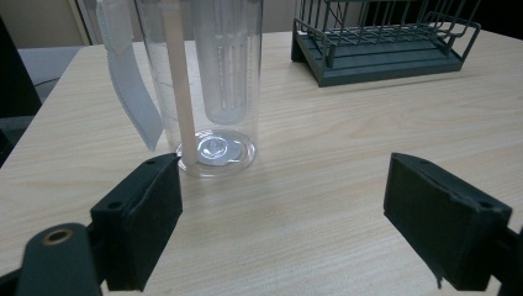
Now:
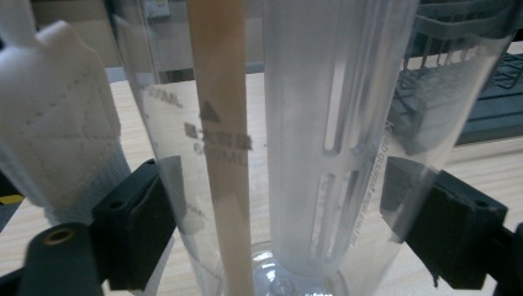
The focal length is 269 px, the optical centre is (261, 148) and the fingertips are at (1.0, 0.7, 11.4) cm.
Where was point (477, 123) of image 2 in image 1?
[361, 69]
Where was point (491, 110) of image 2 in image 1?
[371, 61]
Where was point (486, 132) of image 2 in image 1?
[364, 75]
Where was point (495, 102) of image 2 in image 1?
[375, 56]
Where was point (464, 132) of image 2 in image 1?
[350, 74]
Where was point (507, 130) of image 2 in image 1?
[379, 74]
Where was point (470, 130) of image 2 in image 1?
[356, 73]
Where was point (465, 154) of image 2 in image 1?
[350, 88]
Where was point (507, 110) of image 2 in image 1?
[381, 61]
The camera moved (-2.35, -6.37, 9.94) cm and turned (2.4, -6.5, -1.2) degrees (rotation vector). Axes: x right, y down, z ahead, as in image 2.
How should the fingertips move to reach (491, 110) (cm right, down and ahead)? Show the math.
Same point in image 1: (371, 61)
Lens distortion: small
Without the rotation = (371, 61) rotated by (-2.4, 6.5, 1.2) degrees = (409, 72)
Parallax in x = 409 − 491 = -82 px
Pixels from centre = 409 − 261 = 148 px
Depth = (focal length × move right − pixels from centre × move ahead) / parallax = (269 × (-2.35) − 148 × 9.94) / (-82) = (-632.15 − 1471.12) / (-82) = -2103.27 / (-82) = 25.6 cm
Right of the camera ≈ 22.2 cm
Down from the camera ≈ -3.7 cm
Offset = (right, down, depth) − fingertips = (22.2, -3.7, 25.6) − (1.0, 0.7, 11.4) = (21.2, -4.4, 14.2) cm
Would the fingertips close on that exact spot? no
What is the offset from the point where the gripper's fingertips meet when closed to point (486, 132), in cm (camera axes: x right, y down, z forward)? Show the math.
Same point in image 1: (364, 75)
Lens distortion: small
Without the rotation = (364, 75) rotated by (-2.4, 6.5, 1.2) degrees = (401, 86)
Parallax in x = 401 − 486 = -85 px
Pixels from centre = 401 − 261 = 140 px
Depth = (focal length × move right − pixels from centre × move ahead) / parallax = (269 × (-2.35) − 140 × 9.94) / (-85) = (-632.15 − 1391.6) / (-85) = -2023.75 / (-85) = 23.8 cm
Right of the camera ≈ 20.2 cm
Down from the camera ≈ -1.4 cm
Offset = (right, down, depth) − fingertips = (20.2, -1.4, 23.8) − (1.0, 0.7, 11.4) = (19.2, -2.1, 12.4) cm
Would the fingertips close on that exact spot? no
